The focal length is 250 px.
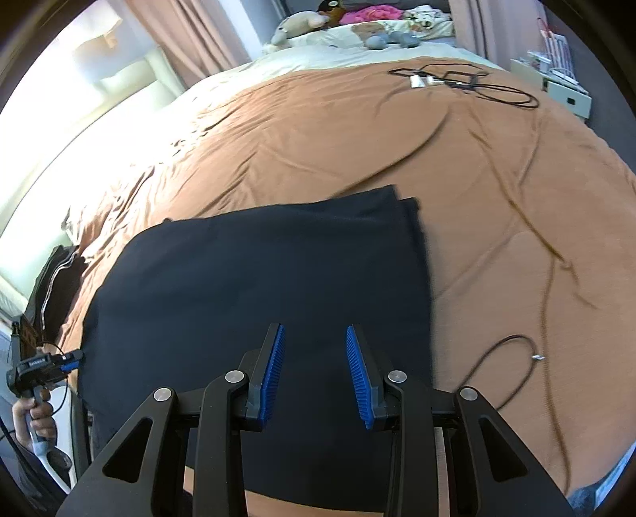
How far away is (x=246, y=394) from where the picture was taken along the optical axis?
7.3 centimetres

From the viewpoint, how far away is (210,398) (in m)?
0.06

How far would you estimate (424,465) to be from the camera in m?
0.04

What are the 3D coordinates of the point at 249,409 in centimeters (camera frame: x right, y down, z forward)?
(-2.0, 4.4, 6.6)

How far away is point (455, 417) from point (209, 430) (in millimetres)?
74

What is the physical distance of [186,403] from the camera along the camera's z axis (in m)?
0.07

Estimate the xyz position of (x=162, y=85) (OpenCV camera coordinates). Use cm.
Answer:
(-93.5, -111.8, 101.5)

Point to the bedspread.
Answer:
(358,150)

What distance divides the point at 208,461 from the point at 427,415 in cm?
6.1

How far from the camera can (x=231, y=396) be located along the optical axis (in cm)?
6.8

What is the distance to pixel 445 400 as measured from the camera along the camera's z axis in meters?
0.07

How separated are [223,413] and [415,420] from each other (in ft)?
0.18

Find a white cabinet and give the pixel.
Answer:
(557, 84)

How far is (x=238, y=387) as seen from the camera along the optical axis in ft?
0.23

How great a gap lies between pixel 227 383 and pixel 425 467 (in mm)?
64

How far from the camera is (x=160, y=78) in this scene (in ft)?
3.24
